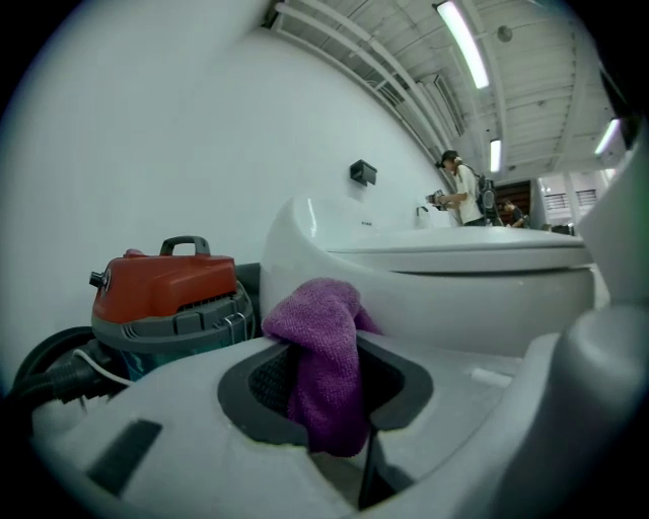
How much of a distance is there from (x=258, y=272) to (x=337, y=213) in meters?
0.313

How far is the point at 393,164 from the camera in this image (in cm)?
136.5

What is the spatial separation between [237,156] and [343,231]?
56.9 centimetres

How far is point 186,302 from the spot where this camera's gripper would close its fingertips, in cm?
21.6

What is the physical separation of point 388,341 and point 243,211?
65.3 centimetres

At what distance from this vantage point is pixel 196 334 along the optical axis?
0.152 meters

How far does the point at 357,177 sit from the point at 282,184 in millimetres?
530

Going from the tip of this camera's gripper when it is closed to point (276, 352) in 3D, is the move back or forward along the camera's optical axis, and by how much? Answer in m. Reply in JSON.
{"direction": "back", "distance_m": 0.037}

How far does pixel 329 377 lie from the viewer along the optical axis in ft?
0.244

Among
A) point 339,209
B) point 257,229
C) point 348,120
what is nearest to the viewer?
point 339,209

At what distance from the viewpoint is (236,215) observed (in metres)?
0.548

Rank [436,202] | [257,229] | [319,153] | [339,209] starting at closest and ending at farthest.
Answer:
1. [339,209]
2. [257,229]
3. [319,153]
4. [436,202]

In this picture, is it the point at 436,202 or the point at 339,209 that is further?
the point at 436,202

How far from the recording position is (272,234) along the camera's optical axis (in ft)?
1.068

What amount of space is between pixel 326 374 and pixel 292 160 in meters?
0.858

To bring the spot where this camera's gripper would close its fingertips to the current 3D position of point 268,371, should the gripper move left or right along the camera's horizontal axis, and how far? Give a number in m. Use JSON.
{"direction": "left", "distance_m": 0.037}

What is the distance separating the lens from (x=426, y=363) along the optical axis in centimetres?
5.6

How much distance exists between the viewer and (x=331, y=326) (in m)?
0.081

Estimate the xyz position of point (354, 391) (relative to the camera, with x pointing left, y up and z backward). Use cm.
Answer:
(-1.7, -8.0, -7.2)

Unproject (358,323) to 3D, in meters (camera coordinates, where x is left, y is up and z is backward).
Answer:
(-0.025, -0.050, -0.107)

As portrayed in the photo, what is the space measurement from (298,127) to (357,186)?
531mm

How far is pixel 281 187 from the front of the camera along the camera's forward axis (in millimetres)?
664

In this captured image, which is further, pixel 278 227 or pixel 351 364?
pixel 278 227

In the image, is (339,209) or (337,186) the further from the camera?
(337,186)

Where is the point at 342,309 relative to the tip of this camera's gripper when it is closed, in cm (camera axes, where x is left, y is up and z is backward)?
(-0.2, 2.2, 2.1)

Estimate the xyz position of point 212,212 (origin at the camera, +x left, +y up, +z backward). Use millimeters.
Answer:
(427, 170, -492)

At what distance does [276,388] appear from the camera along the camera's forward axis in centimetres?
7.2
